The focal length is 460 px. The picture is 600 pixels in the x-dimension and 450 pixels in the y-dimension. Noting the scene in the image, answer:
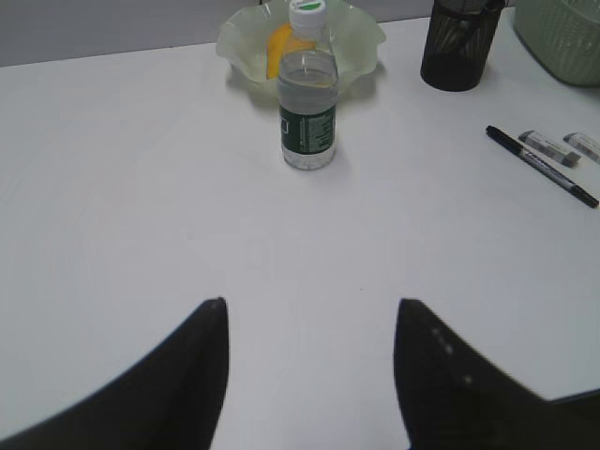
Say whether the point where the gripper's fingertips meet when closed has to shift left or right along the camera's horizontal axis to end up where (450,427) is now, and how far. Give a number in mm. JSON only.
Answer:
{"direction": "right", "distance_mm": 23}

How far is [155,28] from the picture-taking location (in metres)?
0.647

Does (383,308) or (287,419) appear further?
(383,308)

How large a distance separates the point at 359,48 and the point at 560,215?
1.039 ft

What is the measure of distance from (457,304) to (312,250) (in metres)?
0.134

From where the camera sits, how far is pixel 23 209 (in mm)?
471

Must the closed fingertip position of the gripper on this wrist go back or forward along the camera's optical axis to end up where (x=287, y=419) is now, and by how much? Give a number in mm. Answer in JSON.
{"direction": "forward", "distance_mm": 214}

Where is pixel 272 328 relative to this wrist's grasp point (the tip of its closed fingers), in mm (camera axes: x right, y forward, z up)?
(-25, 260, -67)

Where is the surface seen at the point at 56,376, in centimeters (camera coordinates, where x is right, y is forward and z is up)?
(-18.7, 35.8, -12.9)

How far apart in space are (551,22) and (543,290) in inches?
14.72

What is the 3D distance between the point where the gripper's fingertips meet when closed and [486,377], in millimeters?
50

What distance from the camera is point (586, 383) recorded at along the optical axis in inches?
13.74

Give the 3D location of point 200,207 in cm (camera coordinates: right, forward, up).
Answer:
(-10.2, 46.8, 0.1)

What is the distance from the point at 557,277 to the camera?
410 millimetres

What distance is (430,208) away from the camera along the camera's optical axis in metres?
0.464

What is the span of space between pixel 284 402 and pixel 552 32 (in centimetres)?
55.4

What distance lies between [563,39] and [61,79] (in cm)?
64.5

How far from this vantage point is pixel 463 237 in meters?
0.440

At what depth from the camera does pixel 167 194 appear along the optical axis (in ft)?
1.580

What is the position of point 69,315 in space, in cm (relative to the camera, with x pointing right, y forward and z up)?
(-19.4, 39.2, -9.0)

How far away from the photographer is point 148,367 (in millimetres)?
85

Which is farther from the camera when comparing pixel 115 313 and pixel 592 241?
pixel 592 241

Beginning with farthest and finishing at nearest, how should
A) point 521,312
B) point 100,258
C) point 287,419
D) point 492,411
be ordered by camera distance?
point 100,258, point 521,312, point 287,419, point 492,411

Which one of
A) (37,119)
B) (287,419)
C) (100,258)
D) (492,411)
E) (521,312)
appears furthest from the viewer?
(37,119)

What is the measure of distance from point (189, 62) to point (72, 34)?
15.8 centimetres

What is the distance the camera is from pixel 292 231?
447 mm

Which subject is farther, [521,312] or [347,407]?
[521,312]
